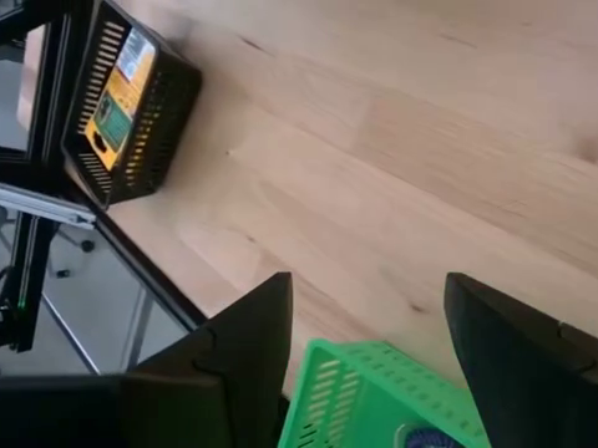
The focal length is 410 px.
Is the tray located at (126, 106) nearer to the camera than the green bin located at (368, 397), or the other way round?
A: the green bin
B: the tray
A

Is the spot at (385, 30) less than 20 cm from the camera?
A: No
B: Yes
A

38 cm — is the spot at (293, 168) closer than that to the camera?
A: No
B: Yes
B

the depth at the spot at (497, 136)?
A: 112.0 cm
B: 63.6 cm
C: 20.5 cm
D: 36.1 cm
C

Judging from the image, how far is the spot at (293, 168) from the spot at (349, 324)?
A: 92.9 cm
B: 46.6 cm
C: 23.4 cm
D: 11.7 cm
D

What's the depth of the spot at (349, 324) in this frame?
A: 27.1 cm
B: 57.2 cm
A

